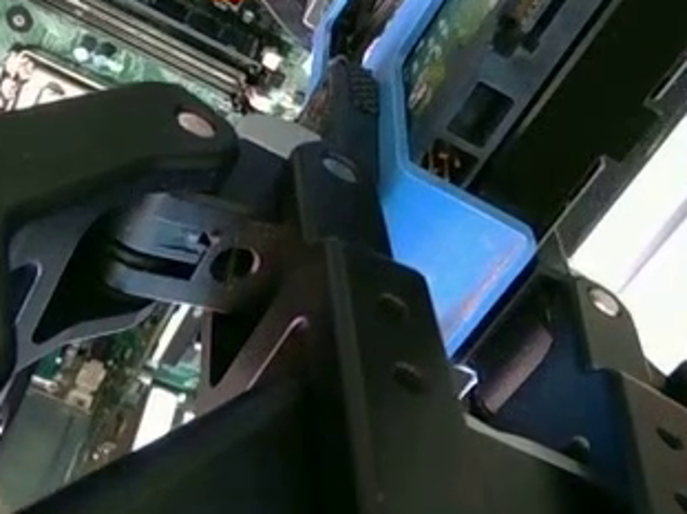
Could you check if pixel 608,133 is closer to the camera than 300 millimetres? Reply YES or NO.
YES

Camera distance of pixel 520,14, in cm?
~13.1 centimetres

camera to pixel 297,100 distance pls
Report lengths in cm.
~39.6 centimetres

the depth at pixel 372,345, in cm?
~8.6 centimetres

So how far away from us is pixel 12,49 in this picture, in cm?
~38.9 centimetres

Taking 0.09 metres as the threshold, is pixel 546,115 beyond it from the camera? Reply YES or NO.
YES

